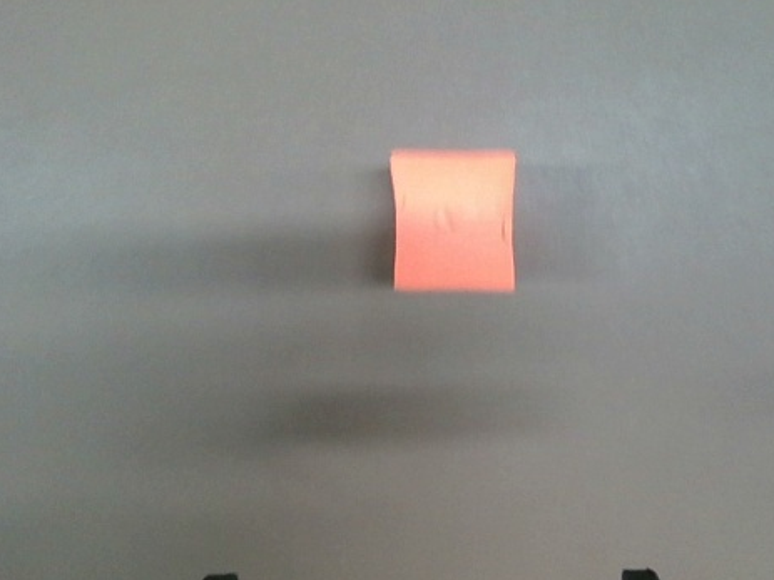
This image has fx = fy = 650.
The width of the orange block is 5.8 cm.
